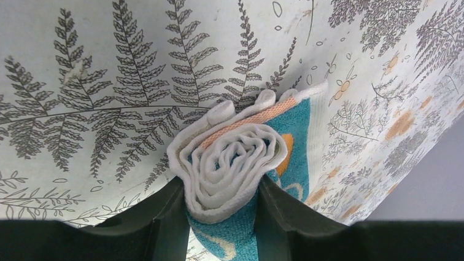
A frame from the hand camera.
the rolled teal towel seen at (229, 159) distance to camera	0.126 meters
